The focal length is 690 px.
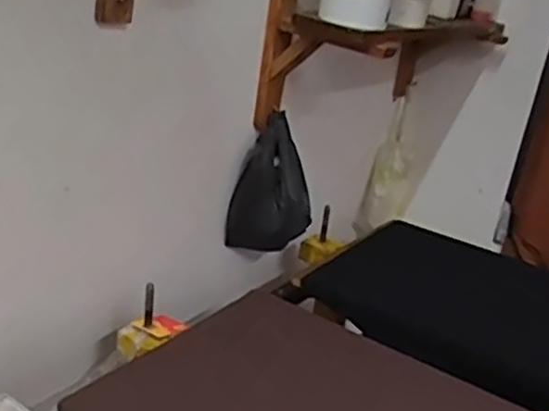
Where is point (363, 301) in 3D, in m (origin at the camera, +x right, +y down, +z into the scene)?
(0.153, 0.166, 1.208)

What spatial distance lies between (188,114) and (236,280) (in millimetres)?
373

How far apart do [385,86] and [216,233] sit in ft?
1.917

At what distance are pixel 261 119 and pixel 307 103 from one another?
437 millimetres

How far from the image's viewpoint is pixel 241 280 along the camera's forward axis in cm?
135.0

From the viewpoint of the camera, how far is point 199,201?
1200mm

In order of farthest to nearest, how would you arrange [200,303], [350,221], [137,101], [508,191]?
[350,221] → [508,191] → [200,303] → [137,101]

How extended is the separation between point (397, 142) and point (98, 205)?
842 mm

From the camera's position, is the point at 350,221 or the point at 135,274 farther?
the point at 350,221

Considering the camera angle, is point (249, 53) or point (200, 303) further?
point (200, 303)

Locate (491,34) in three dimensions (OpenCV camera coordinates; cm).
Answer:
(44.4, -35.1, 144.3)

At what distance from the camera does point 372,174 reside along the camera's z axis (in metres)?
1.667

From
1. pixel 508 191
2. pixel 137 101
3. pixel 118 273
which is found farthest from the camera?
pixel 508 191

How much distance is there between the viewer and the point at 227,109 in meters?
1.146

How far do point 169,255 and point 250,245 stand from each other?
165 millimetres

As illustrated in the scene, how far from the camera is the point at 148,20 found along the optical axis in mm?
969

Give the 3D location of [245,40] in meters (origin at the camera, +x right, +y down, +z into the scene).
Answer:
(-0.047, -0.268, 1.122)

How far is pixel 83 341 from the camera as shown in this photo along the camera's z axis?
3.777ft

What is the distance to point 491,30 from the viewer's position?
4.688 ft

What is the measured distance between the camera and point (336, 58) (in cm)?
153.5

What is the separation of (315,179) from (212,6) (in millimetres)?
754

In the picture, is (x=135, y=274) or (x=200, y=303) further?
(x=200, y=303)

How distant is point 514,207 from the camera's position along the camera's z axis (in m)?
1.595
